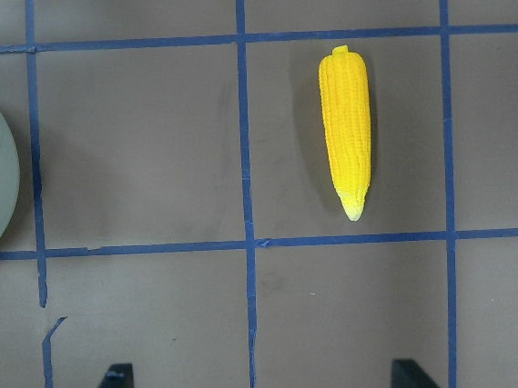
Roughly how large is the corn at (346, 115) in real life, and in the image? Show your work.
Real span: about 18.7 cm
Endpoints: (339, 47), (358, 218)
Span in pixels = sqrt((358 - 339)^2 + (218 - 47)^2) = 172 px
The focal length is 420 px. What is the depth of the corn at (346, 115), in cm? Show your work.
Distance = focal length * real span / span in pixels = 420 * 18.7 / 172 = 45.7 cm
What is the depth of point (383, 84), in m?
0.486
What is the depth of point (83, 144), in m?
0.486
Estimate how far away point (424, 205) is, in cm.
49.3
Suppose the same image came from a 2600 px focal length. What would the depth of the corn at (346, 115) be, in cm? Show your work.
Distance = focal length * real span / span in pixels = 2600 * 18.7 / 172 = 282.7 cm
